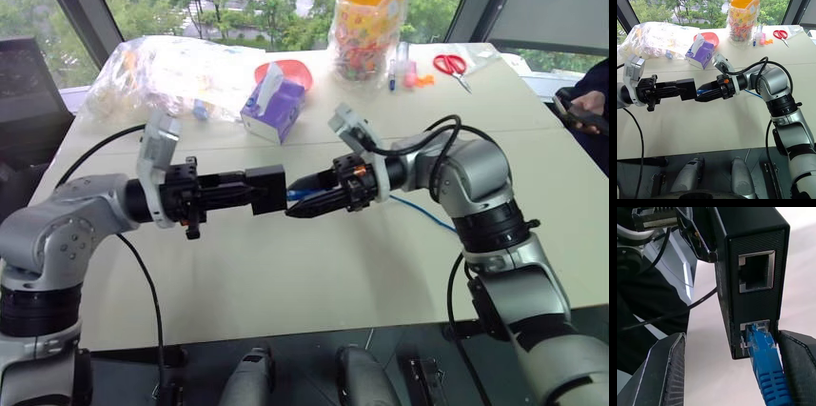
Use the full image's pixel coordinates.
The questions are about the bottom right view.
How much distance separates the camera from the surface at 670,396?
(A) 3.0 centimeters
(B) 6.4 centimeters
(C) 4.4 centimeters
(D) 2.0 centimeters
(B) 6.4 centimeters
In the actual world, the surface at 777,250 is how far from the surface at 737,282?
1.7 centimeters.
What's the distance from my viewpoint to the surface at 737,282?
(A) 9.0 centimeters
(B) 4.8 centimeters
(A) 9.0 centimeters
